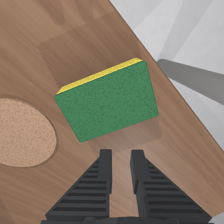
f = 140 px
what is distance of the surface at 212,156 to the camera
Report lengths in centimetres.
23.3 centimetres

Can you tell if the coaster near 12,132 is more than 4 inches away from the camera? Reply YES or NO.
YES

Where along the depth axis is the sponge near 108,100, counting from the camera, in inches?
5.5 inches

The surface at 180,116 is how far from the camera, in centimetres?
19.4 centimetres

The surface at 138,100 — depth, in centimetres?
14.2 centimetres

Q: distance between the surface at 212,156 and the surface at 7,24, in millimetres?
316 millimetres

